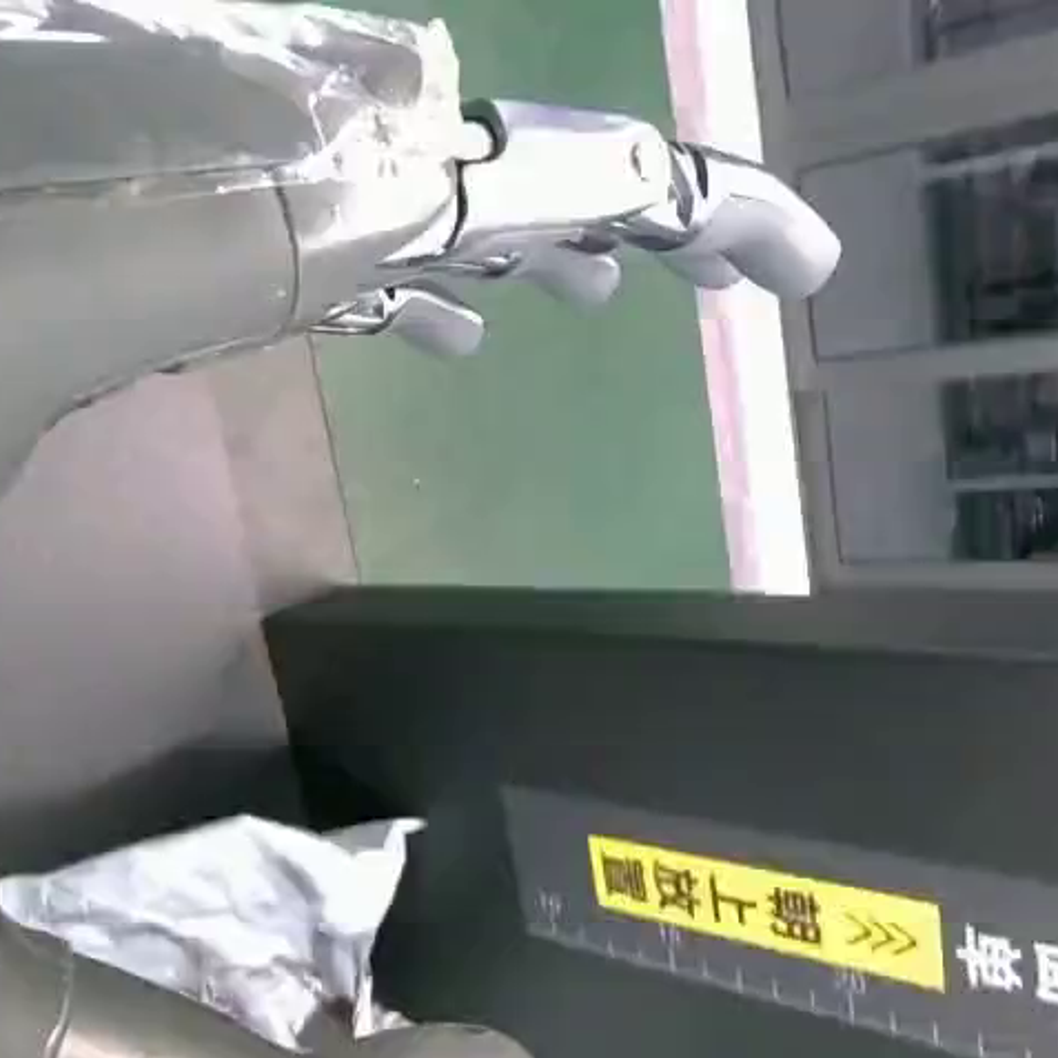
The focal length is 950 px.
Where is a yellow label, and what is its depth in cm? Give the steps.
Position in the image: (826, 921)
Endpoints: (596, 878), (942, 948)
Apparent span = √((942 − 596)² + (948 − 878)²) = 353 px
Real span ≈ 9.1 cm
Distance = focal length × real span ÷ apparent span = 950 × 9.1 ÷ 353 = 24.5 cm
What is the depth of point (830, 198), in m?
2.412
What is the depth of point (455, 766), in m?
0.280
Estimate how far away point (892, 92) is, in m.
2.216
